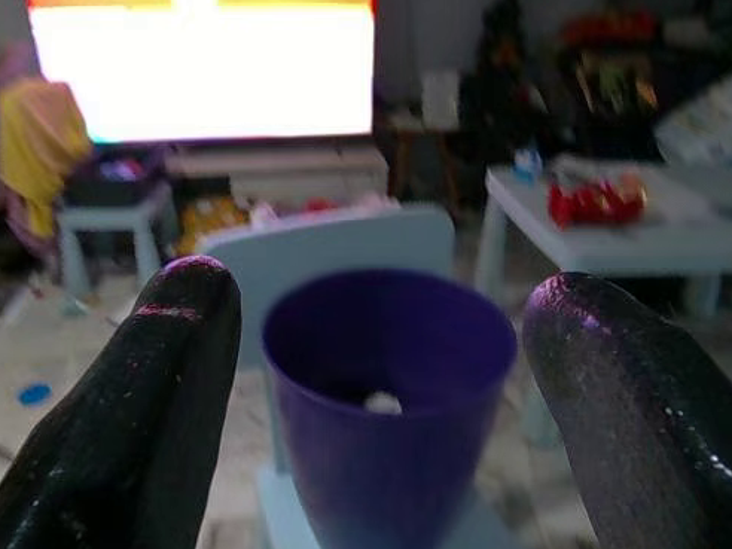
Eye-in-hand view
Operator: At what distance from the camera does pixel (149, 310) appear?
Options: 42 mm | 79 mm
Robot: 79 mm
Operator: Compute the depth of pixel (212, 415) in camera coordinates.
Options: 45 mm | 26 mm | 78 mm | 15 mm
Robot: 78 mm
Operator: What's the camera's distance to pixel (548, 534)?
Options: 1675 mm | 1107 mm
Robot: 1107 mm
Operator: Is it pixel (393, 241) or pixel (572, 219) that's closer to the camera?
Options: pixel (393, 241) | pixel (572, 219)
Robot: pixel (393, 241)
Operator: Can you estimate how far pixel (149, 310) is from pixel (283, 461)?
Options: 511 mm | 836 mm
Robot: 836 mm
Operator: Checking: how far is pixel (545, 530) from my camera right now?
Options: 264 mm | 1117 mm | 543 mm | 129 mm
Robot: 1117 mm
